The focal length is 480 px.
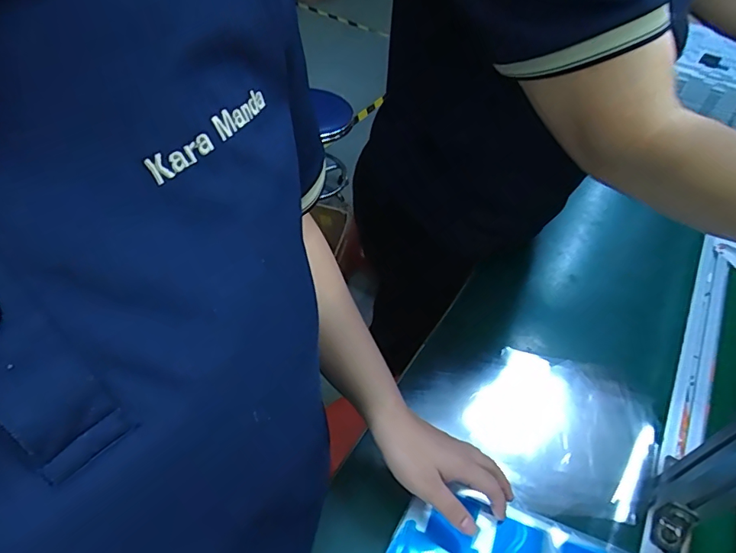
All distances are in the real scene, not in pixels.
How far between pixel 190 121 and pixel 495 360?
528 millimetres

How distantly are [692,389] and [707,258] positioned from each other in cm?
28.9

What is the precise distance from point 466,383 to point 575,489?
16.3 centimetres

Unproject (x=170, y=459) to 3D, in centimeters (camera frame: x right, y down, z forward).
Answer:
(-7.2, 6.7, 17.6)

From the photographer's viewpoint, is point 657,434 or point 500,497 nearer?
point 500,497

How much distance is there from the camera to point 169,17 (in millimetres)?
166

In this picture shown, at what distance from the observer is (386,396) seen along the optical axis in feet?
1.40

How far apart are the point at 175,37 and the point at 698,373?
716mm

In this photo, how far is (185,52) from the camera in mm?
173

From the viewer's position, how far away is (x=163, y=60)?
0.542 ft

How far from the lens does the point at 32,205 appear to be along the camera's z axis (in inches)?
5.55

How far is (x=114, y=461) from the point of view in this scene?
0.527 ft

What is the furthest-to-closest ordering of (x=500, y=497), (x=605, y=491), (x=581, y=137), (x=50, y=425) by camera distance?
(x=605, y=491), (x=500, y=497), (x=581, y=137), (x=50, y=425)

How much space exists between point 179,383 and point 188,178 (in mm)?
74

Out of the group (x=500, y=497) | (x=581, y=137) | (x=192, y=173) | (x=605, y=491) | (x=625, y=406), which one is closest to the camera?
(x=192, y=173)

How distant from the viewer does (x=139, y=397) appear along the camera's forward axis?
6.43 inches

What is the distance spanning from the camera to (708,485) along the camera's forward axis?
45.5 centimetres

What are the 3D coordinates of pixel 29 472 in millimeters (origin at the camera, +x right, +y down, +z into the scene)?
(-101, 58, 143)

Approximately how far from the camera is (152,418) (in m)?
0.17

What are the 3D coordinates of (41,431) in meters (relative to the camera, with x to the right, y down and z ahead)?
(-0.097, 0.046, 0.143)

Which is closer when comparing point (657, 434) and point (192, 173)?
point (192, 173)

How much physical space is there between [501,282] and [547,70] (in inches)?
20.85

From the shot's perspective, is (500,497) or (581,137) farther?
(500,497)
